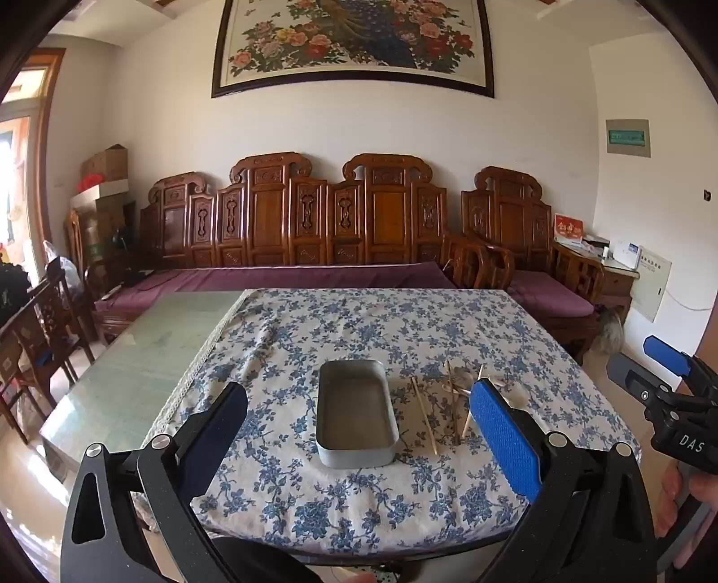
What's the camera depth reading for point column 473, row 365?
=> About 59.3cm.
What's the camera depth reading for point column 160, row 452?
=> About 5.8cm.
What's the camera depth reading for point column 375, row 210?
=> About 152.0cm.
